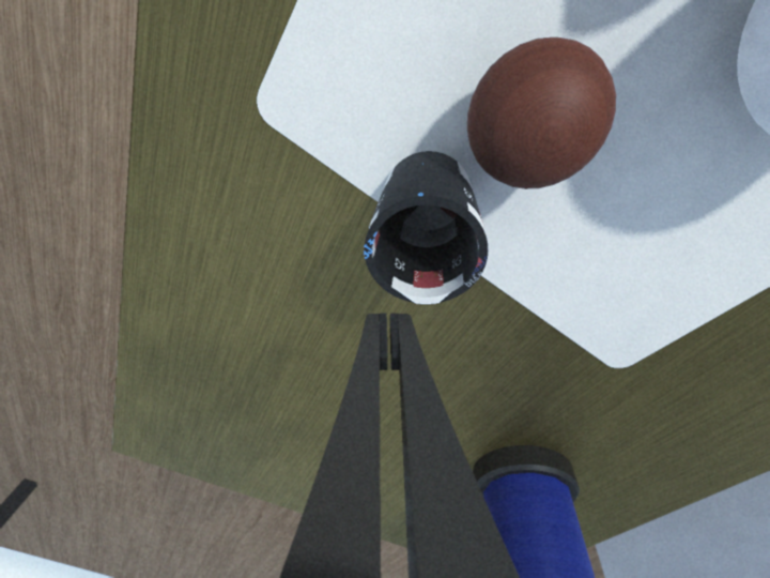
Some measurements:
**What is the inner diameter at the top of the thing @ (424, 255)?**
43 millimetres

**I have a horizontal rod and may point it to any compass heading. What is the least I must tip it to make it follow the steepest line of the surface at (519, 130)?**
23 deg

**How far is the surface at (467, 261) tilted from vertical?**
1 deg

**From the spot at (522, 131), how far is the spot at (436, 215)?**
79 millimetres

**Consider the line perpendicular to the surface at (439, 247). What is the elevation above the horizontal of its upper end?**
2 deg

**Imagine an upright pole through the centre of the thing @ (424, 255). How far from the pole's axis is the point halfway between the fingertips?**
11 millimetres

